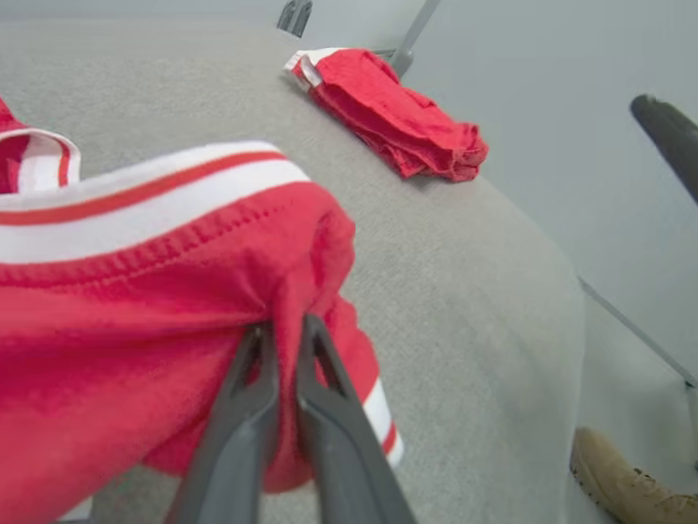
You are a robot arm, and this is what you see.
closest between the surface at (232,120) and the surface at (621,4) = The surface at (232,120).
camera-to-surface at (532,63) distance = 99.5 centimeters.
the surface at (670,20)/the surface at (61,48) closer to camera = The surface at (61,48).
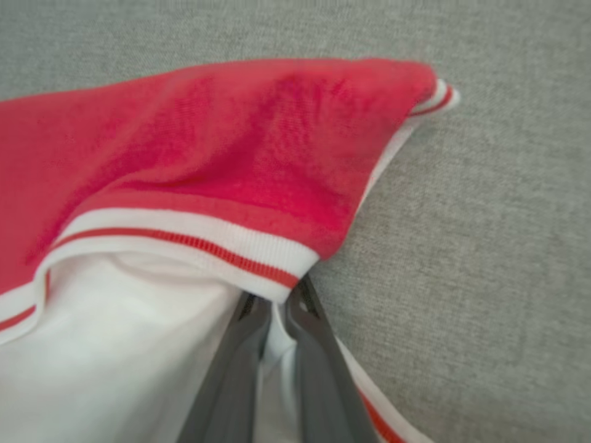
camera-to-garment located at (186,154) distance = 8.7 centimeters.
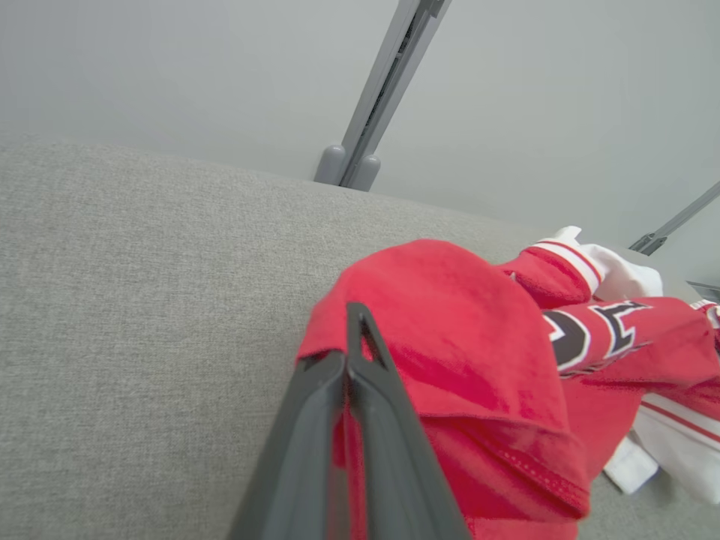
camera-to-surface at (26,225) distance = 19.5 centimeters.
